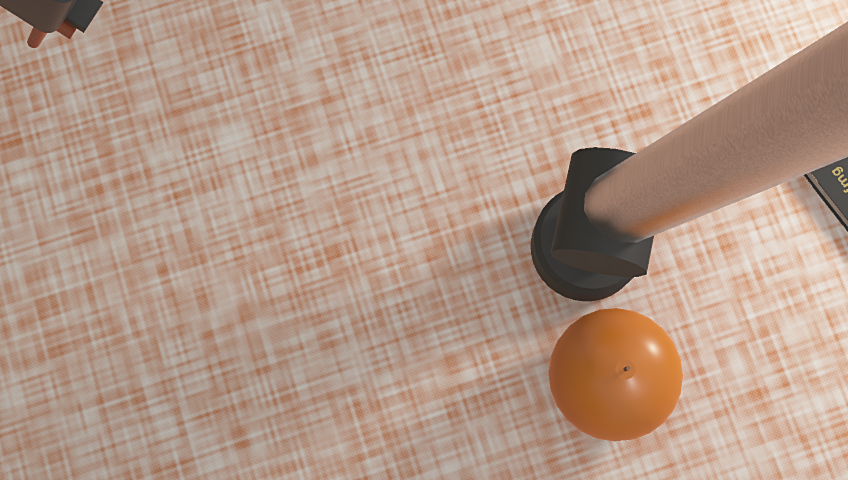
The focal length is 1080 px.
what depth is the point at (x=145, y=263) at
No need to be exact.
=> 0.74 m.
What's farther from the viewpoint: the point at (x=709, y=118) or the point at (x=593, y=152)?
=> The point at (x=593, y=152).
How far away from the viewer does the point at (x=606, y=280) sit? No need to be exact.
=> 0.70 m.
